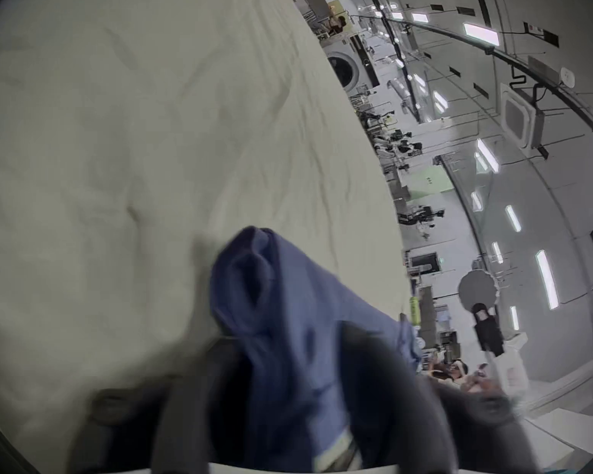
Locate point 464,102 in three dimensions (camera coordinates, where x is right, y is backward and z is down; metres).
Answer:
(6.085, -5.236, -4.890)

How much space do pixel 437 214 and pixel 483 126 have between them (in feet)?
15.418

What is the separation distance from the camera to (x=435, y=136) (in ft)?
19.034

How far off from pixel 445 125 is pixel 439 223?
13.071 ft

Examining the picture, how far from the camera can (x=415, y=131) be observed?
6.053 m

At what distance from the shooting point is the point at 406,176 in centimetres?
556.8

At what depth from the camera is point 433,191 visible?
489.0 cm

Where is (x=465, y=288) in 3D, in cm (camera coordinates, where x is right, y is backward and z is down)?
(311.7, -315.0, 99.8)

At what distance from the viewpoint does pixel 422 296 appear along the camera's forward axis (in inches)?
131.53

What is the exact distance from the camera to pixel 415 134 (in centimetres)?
600.4

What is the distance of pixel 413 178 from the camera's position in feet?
17.853

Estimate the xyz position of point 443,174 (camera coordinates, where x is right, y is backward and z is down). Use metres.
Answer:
(4.126, -5.021, -1.757)

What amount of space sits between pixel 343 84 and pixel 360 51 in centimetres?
39.2

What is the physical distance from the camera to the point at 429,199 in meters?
5.044

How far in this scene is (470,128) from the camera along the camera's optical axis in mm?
5168
